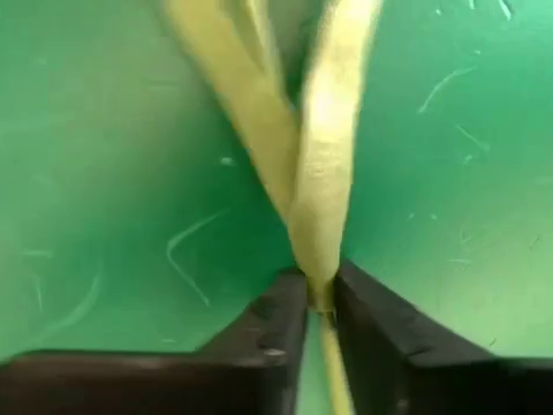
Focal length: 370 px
1. Can you tell how far the spot at pixel (225, 63) is from the camera, in cm? Just the number.
8.6
2. Point to the stem, then give the depth in cm.
(317, 231), 9.6 cm
